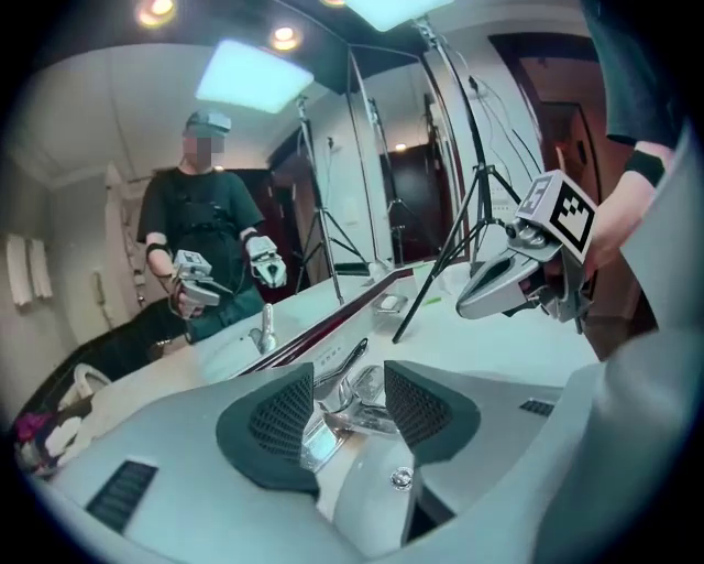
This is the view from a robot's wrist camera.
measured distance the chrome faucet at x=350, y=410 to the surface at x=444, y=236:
33 in
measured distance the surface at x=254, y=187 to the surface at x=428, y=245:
65 in
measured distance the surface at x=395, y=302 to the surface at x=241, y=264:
27 in
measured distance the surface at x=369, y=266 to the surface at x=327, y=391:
29 in
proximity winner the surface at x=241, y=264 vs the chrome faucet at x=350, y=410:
the chrome faucet at x=350, y=410
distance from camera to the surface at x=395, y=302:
18 in
